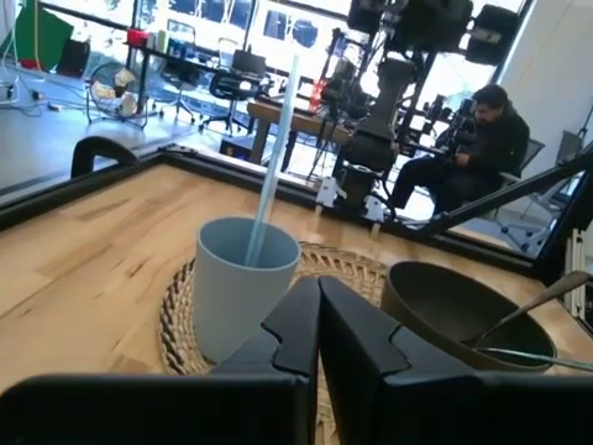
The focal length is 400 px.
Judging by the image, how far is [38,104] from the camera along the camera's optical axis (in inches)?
155.40

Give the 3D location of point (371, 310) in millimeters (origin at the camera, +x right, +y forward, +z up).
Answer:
(15, 83, -18)

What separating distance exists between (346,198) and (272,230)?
41.8cm

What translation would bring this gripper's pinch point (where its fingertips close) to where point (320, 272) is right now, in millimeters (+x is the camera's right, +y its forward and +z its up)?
(24, 403, -44)

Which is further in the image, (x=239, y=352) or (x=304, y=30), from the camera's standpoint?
(x=304, y=30)

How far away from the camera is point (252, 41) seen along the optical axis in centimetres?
406.4

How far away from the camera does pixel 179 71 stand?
3985mm

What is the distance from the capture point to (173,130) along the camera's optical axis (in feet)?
13.54

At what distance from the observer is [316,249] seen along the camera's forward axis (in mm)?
574

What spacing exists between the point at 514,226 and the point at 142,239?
3.78 meters

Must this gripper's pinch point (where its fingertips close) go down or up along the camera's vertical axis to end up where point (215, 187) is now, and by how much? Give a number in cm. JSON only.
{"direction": "up", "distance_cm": 8.3}

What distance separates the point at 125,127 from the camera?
150.42 inches

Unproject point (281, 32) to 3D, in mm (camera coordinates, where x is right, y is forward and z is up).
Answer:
(-159, 4046, 1917)

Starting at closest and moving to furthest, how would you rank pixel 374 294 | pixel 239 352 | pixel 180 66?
pixel 239 352 < pixel 374 294 < pixel 180 66

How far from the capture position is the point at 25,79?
404.3 centimetres

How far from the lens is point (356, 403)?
0.07 metres

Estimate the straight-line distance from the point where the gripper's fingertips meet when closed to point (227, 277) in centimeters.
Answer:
17.1

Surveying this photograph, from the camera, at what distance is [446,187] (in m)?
2.48

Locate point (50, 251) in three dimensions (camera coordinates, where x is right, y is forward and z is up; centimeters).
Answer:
(-25.4, 40.1, -3.0)

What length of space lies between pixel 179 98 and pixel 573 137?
372.2 cm

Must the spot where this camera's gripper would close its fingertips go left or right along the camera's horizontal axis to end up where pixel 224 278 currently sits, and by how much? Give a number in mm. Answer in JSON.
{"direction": "left", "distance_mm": 56}

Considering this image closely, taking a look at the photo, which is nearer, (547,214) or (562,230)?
(562,230)

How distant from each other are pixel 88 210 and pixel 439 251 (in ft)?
1.86

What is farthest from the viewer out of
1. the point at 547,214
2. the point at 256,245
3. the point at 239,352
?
the point at 547,214

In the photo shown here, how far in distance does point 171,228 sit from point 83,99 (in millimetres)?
4410

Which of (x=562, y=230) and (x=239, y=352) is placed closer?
(x=239, y=352)

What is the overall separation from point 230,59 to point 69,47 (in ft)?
6.24
